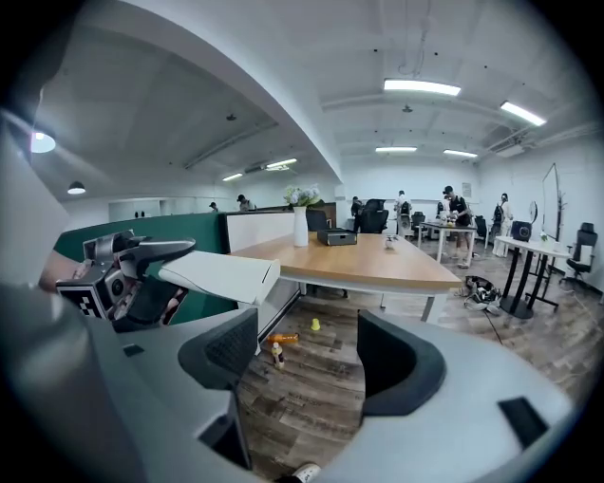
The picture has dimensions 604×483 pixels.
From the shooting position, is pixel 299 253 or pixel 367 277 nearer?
pixel 367 277

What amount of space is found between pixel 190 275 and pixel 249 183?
22.062 feet

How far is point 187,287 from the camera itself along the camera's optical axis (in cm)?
14.3

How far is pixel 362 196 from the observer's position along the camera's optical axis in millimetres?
4857

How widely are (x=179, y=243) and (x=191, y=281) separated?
63 millimetres

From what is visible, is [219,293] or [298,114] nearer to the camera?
[219,293]

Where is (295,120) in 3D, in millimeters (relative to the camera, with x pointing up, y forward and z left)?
(1529, 1496, 81)

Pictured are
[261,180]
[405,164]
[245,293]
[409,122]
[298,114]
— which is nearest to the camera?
[245,293]

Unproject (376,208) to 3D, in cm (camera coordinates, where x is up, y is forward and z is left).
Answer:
(45.1, 179.6, -101.4)

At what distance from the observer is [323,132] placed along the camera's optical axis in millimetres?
2635

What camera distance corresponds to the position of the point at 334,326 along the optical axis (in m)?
1.123

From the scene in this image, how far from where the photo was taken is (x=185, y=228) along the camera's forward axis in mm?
516

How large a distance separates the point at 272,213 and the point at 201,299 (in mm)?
741

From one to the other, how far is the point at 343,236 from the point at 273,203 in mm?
5468

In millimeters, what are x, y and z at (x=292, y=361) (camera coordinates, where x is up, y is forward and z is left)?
(-810, 811, 62)

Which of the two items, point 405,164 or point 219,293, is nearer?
point 219,293

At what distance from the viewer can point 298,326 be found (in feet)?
3.776

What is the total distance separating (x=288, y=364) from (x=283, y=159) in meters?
5.566

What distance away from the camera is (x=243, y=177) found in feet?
19.380

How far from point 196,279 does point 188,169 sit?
7.173 metres

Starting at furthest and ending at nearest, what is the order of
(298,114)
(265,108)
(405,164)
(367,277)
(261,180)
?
(261,180)
(405,164)
(298,114)
(265,108)
(367,277)

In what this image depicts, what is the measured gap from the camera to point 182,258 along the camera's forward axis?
160 millimetres

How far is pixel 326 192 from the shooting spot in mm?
5269
